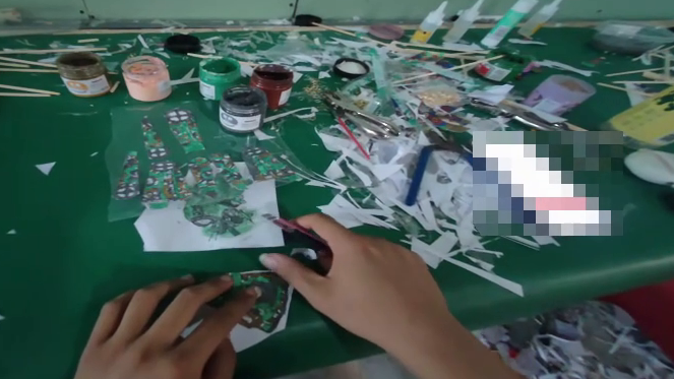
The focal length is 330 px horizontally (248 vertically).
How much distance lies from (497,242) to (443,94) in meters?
0.286

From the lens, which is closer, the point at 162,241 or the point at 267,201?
the point at 162,241

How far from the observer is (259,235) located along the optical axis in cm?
29.1

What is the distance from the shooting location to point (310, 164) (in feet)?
1.200

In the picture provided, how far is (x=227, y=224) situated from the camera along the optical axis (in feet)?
0.955

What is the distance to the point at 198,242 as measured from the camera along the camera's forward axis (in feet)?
0.908

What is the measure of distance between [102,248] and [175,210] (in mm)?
71

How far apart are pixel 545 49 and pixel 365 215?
673mm

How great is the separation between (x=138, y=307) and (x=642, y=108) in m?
0.639

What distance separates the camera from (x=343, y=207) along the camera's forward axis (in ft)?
1.127

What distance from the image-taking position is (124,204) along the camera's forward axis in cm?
26.4

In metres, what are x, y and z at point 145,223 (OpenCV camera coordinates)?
(-0.167, 0.043, 0.267)

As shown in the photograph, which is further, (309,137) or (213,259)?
(309,137)

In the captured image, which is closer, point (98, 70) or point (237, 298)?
point (237, 298)

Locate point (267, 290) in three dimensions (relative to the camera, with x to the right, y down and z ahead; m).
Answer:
(-0.057, 0.106, 0.273)

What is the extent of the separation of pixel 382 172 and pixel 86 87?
0.373 metres

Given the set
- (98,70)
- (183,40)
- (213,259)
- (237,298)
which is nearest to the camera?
(237,298)

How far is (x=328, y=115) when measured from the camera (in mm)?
428

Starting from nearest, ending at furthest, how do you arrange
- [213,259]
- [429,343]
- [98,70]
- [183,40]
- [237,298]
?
[429,343] → [237,298] → [213,259] → [98,70] → [183,40]

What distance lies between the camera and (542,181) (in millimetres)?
517

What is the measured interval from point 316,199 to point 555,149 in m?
0.346

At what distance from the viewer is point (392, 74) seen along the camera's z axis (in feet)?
1.764

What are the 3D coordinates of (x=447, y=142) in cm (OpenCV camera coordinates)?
(12.9, -7.8, 44.7)
